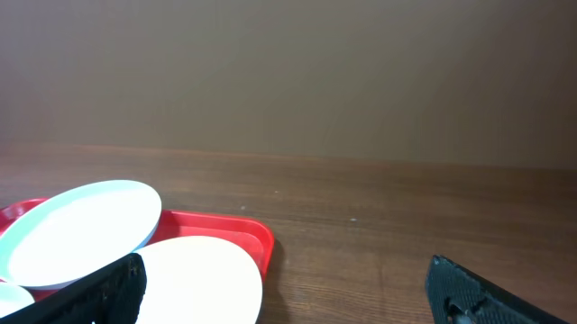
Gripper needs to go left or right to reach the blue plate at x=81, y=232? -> left
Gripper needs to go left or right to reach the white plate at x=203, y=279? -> left
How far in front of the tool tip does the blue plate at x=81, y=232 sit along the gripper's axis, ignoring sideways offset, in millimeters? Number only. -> 233
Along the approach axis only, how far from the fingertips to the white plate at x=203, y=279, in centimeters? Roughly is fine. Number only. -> 16
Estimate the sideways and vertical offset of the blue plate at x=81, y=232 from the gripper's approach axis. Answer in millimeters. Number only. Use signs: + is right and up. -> [-270, -173]
